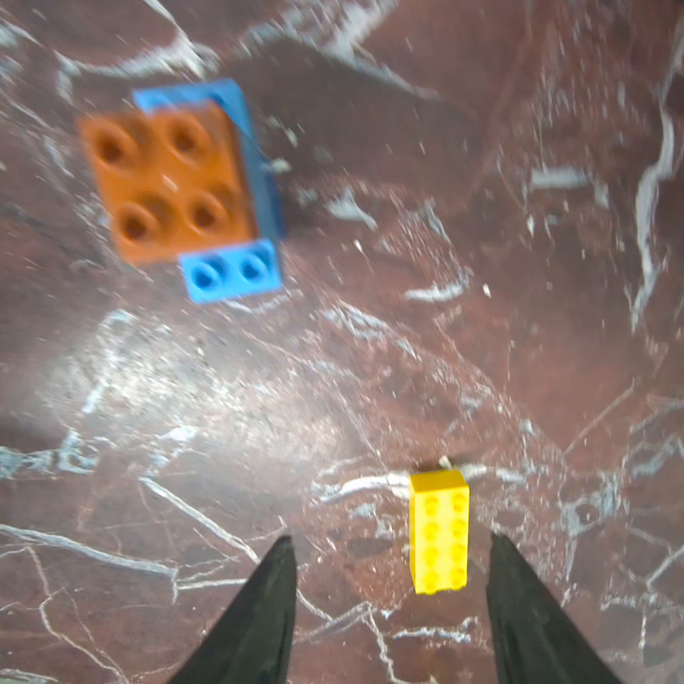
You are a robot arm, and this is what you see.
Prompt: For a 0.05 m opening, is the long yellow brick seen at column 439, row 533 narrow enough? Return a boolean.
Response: true

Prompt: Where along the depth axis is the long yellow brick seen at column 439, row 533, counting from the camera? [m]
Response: ~0.223 m

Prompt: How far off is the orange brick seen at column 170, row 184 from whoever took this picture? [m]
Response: ~0.093 m

